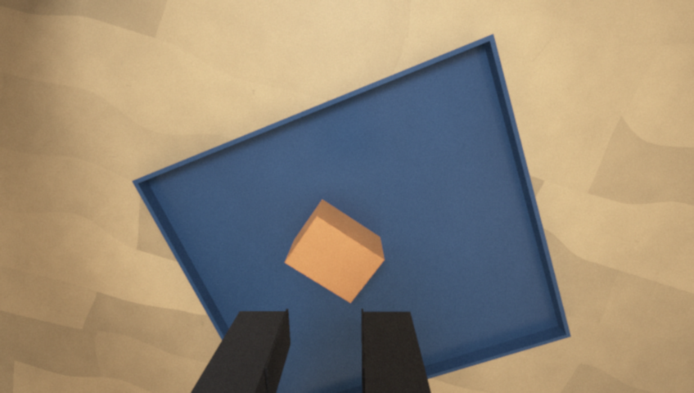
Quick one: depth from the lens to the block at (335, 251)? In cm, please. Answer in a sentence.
In camera coordinates, the block at (335, 251) has a depth of 23.2 centimeters.
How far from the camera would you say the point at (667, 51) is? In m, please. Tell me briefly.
The depth of the point at (667, 51) is 0.236 meters.
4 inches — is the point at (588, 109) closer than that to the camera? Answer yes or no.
No.
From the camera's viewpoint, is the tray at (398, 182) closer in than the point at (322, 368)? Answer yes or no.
Yes.
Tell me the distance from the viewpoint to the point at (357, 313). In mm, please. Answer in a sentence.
From the lens, the point at (357, 313) is about 292 millimeters away.
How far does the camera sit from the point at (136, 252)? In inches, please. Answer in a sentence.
Looking through the camera, the point at (136, 252) is about 11.2 inches away.
